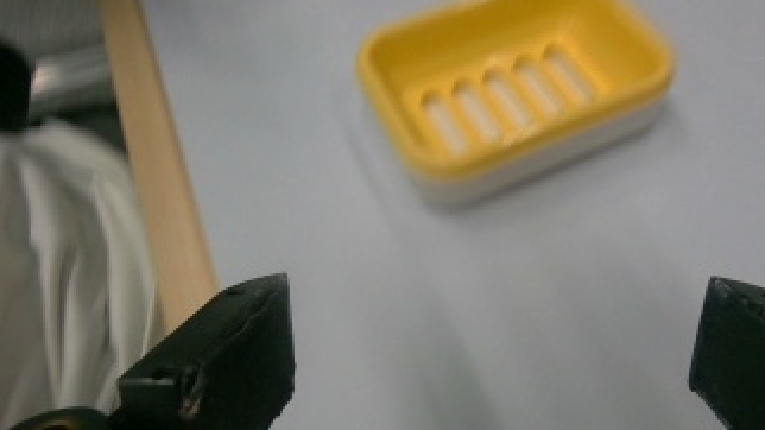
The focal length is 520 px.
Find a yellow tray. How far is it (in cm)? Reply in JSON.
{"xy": [514, 79], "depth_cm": 25.9}
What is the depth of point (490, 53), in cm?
26.3
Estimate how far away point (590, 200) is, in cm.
24.0
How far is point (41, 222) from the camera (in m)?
0.26
